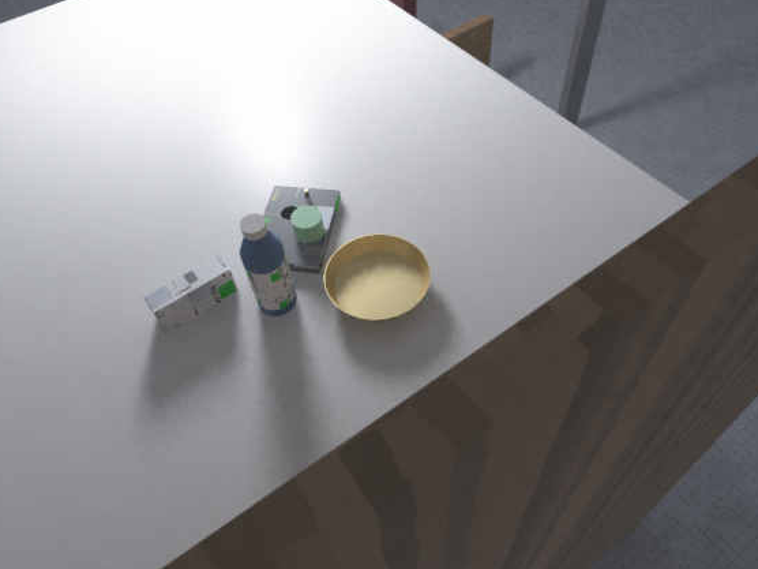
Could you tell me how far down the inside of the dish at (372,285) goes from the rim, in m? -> 0.022 m.
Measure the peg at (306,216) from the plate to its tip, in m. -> 0.031 m.
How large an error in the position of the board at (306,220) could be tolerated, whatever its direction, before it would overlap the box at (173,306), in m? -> 0.032 m.
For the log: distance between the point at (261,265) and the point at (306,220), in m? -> 0.142 m.
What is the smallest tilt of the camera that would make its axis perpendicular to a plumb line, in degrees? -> 54 deg.
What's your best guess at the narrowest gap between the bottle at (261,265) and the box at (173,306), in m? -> 0.031 m.
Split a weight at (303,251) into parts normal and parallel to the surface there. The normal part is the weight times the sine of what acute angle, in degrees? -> 90 deg.
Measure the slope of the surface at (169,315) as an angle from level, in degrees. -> 90 deg.
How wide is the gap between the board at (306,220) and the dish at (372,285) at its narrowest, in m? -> 0.019 m.
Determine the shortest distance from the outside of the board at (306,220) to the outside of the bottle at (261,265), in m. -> 0.023 m.
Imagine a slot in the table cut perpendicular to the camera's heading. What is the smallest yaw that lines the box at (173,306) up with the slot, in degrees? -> 37 deg.
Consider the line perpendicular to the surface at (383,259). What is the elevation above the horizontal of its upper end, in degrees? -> 90 deg.
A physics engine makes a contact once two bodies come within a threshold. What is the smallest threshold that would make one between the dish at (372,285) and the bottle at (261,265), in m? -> 0.040 m.
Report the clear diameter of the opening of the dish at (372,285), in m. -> 0.137 m.
